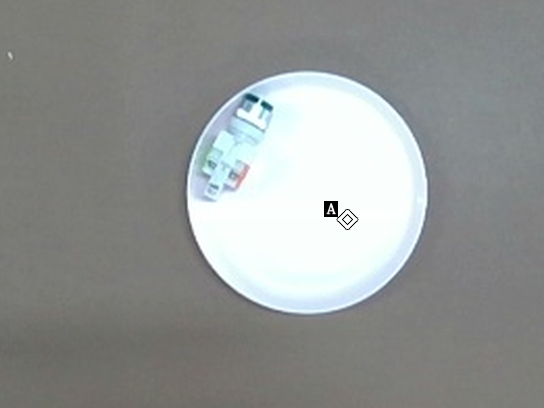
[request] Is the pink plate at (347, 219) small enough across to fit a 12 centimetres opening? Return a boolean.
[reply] false
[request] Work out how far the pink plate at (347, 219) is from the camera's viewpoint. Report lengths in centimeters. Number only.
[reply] 63.6
